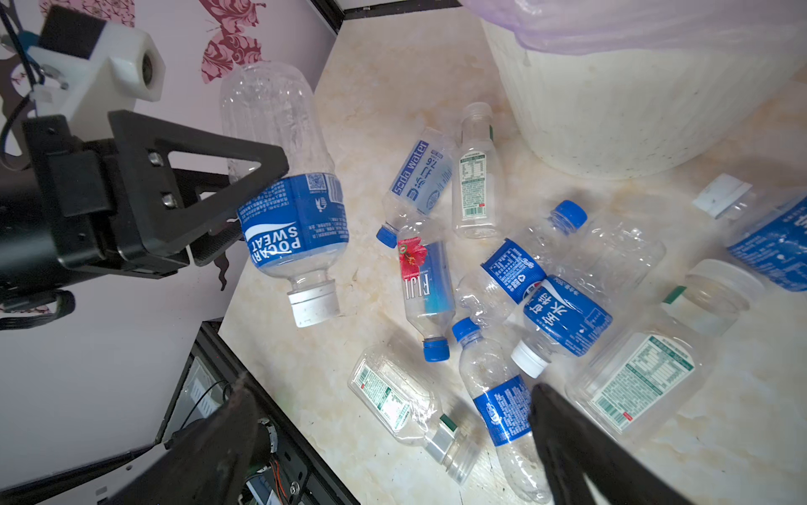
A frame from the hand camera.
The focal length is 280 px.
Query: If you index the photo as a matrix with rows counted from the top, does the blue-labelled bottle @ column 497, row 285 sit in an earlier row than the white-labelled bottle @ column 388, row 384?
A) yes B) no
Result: A)
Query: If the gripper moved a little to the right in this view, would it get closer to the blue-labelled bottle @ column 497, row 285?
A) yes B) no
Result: A)
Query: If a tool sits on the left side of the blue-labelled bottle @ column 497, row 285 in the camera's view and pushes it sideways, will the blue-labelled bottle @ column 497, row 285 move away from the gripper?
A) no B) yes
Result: B)
